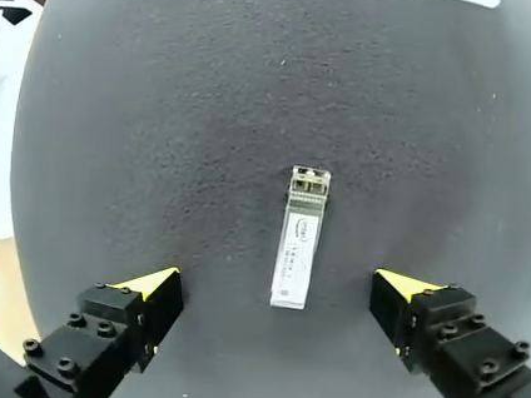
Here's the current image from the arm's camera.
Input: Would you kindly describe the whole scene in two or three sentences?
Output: The view looks down on a dark, textured grey surface with a slim metallic module lying on it, its white label facing up. Two black gripper fingers with yellow parts and visible screws reach in from the lower left and lower right. Lighter areas are visible beyond the surface at the left edge.
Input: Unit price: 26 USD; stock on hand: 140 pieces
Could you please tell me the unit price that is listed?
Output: 26 USD
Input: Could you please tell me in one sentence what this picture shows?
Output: A small metal optical transceiver module with a white label lies on a dark grey surface between two black and yellow gripper fingers.
